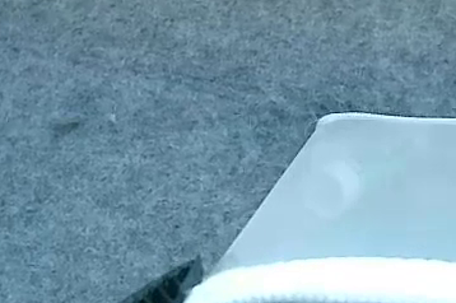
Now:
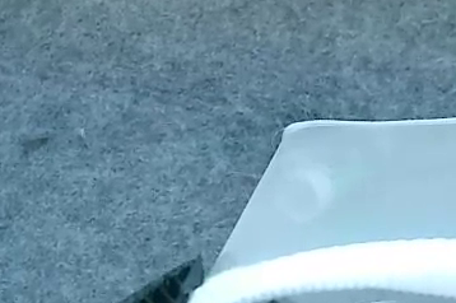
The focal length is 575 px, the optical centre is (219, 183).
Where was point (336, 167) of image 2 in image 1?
[370, 160]
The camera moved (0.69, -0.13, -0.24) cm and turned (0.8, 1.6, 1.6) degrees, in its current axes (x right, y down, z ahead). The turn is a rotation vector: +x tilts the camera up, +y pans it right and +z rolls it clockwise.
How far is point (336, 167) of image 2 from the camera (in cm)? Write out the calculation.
Match in image 1: (370, 160)
Lens distortion: small
Without the rotation = (370, 160) rotated by (-0.8, -1.6, -1.6) degrees = (352, 164)
Parallax in x = 352 - 336 = 16 px
Pixels from centre = 352 - 219 = 133 px
Depth = (focal length · move right - pixels from centre · move ahead) / parallax = (575 · 0.69 - 133 · (-0.24)) / 16 = (396.75 - (-31.92)) / 16 = 428.67 / 16 = 26.8 cm
